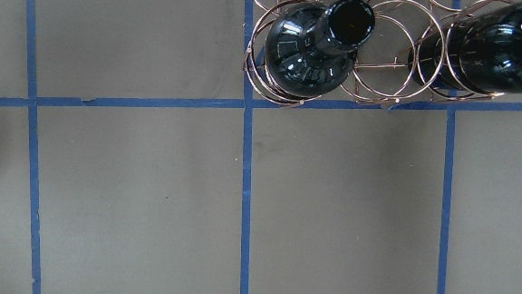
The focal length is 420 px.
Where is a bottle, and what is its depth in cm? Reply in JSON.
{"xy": [315, 38], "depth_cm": 26.3}
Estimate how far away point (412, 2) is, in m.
0.433
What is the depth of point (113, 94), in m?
0.475
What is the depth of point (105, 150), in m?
0.480
